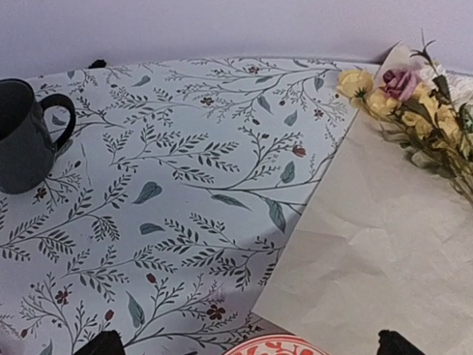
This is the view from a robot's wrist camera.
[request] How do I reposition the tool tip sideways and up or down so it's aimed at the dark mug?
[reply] Left 8.2 inches, up 0.5 inches
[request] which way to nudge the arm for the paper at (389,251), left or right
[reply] Right
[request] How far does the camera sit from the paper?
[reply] 12.6 inches
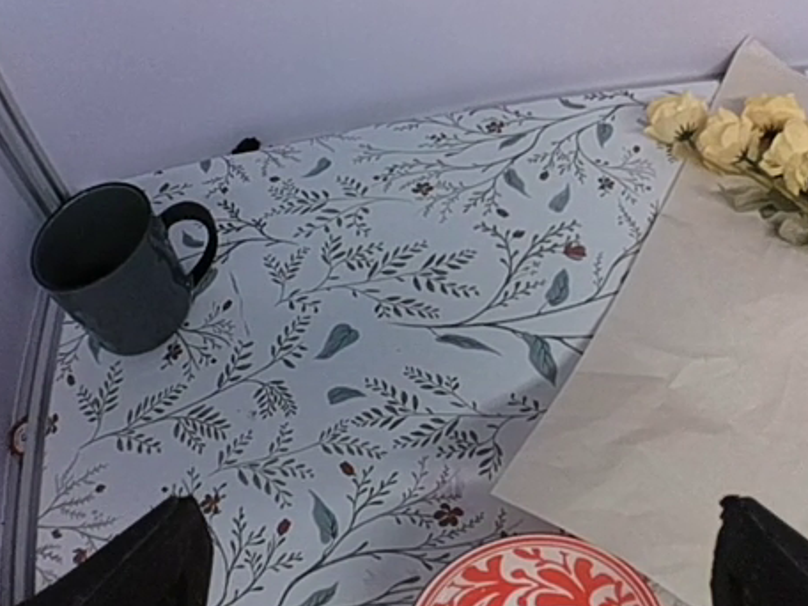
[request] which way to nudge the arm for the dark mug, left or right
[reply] Left
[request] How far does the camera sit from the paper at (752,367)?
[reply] 13.6 inches
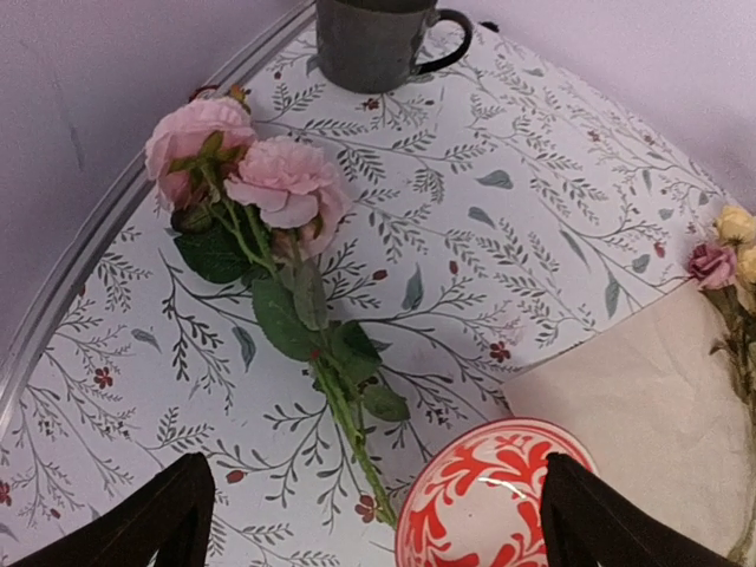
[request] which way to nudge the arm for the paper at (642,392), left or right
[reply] Right
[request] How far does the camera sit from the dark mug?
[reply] 9.8 inches
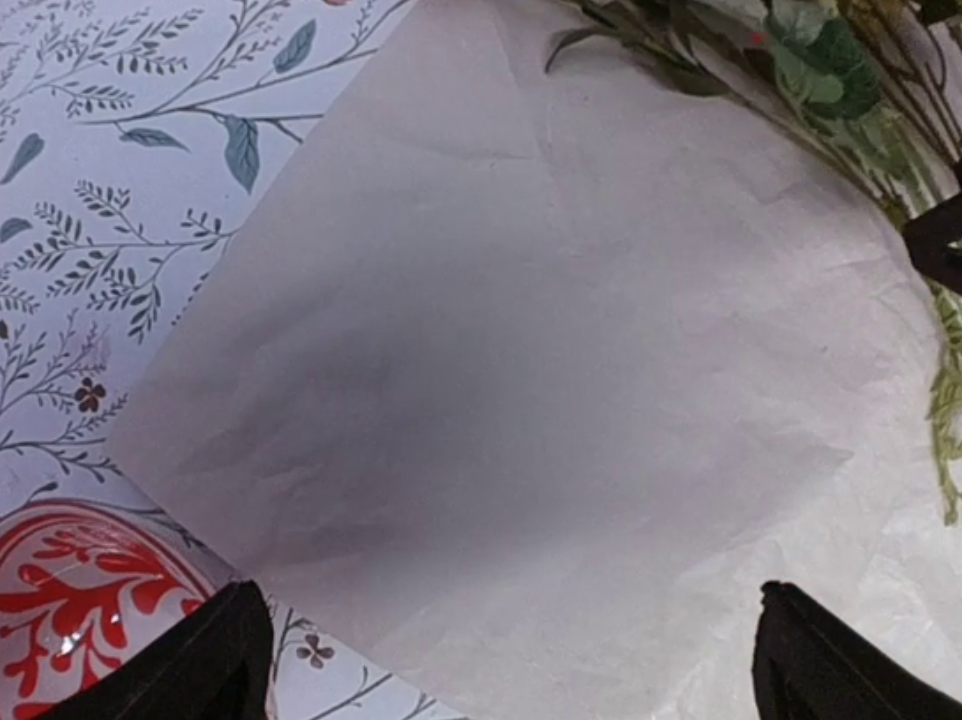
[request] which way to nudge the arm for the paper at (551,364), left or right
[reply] Right
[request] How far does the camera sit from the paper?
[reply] 7.7 inches
